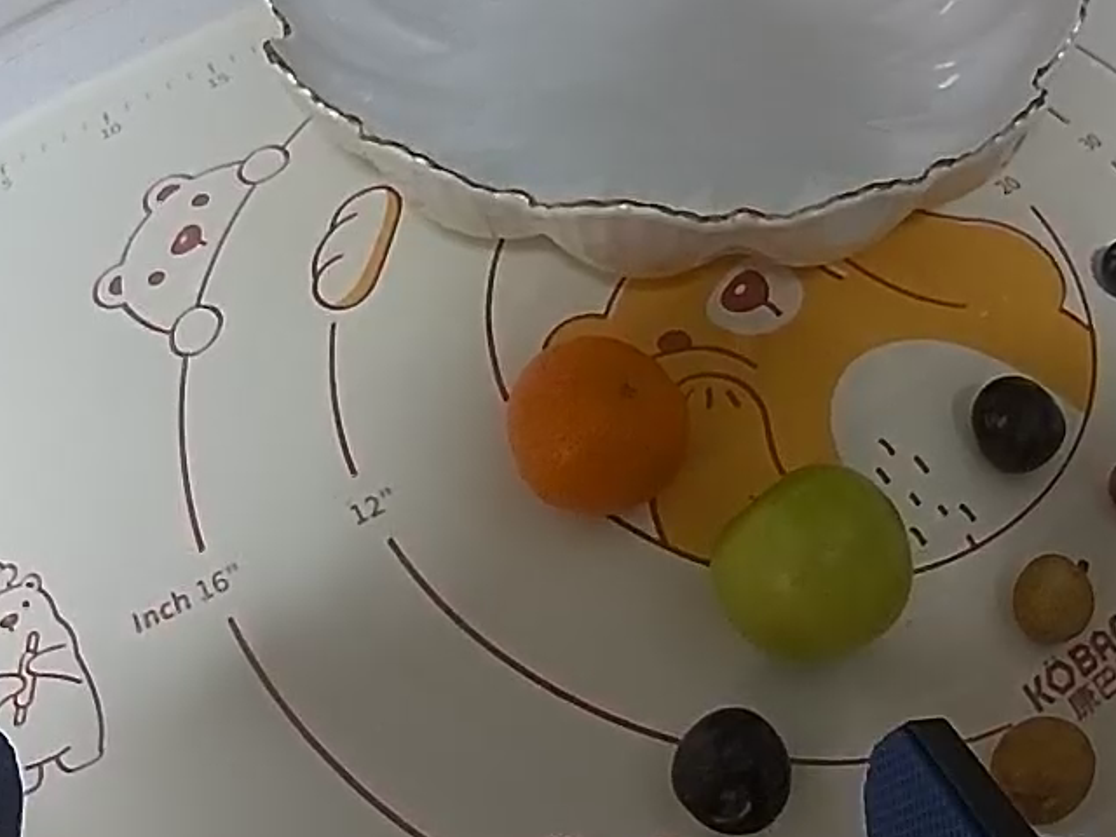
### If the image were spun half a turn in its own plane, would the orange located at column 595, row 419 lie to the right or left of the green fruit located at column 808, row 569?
right

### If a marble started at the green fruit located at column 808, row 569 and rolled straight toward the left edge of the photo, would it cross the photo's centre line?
yes

